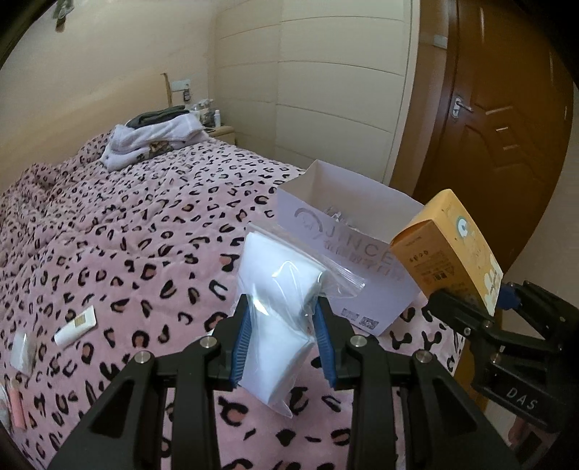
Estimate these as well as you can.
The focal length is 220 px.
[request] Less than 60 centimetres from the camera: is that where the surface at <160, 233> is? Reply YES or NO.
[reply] YES
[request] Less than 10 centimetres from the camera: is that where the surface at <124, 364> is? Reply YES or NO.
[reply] NO
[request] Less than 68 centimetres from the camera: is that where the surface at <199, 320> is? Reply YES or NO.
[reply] YES
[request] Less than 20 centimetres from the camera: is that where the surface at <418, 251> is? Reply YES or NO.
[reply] YES
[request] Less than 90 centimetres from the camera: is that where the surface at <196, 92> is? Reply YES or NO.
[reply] NO
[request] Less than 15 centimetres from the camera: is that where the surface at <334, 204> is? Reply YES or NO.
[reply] NO
